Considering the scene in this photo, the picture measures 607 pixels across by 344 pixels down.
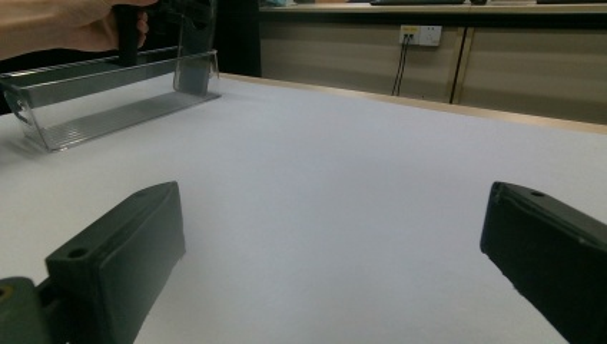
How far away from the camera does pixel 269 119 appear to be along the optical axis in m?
0.42

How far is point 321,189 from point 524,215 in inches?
7.71

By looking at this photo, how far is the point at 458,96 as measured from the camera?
1.43m

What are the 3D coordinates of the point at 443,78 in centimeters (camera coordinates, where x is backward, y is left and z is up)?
(-140.5, -63.9, 43.0)

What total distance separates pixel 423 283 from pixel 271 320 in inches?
3.53

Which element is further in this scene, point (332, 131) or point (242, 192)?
point (332, 131)

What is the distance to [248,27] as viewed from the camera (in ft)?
4.65

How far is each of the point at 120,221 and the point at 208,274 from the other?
0.446ft

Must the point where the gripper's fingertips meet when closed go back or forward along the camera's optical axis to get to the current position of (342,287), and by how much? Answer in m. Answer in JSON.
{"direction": "forward", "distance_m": 0.068}

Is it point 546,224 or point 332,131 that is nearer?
point 546,224

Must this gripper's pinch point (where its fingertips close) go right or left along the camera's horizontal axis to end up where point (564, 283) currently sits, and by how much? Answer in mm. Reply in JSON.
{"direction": "right", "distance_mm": 48}

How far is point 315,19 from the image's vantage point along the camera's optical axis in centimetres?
152.3

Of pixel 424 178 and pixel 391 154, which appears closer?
pixel 424 178

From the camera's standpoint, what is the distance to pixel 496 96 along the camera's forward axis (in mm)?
1358

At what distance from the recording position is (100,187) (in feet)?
0.93

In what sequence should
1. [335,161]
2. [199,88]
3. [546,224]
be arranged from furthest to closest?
[199,88] > [335,161] > [546,224]

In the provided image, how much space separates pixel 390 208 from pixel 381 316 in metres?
0.10

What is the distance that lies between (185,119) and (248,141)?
0.410 feet

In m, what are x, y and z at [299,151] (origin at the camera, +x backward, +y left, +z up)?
(-0.332, 0.003, 0.023)

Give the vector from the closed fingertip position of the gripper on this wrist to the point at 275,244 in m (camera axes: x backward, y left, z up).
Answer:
(-0.100, 0.027, -0.041)

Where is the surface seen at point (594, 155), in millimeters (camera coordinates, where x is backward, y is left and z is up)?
(-303, -287, 17)

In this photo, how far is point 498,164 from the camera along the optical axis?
296mm

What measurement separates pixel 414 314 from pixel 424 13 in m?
1.37

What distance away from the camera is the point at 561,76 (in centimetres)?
121.9

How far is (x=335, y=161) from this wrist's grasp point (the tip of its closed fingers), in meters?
0.20

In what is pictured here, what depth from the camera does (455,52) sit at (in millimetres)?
1336

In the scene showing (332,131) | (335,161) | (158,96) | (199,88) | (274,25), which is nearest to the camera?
(335,161)
